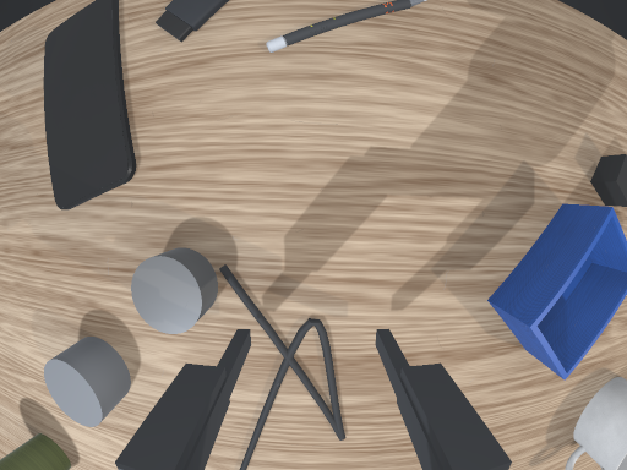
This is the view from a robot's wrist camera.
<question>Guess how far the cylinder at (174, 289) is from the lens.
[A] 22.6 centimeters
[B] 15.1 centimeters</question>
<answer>[B] 15.1 centimeters</answer>
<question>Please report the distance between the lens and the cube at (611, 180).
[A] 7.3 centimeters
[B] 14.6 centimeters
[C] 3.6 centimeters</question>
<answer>[B] 14.6 centimeters</answer>
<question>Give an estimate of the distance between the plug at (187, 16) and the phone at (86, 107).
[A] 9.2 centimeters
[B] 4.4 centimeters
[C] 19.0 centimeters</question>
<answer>[A] 9.2 centimeters</answer>
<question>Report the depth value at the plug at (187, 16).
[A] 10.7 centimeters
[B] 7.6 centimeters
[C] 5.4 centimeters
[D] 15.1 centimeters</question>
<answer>[D] 15.1 centimeters</answer>
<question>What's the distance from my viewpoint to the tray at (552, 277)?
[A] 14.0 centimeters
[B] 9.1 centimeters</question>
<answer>[A] 14.0 centimeters</answer>
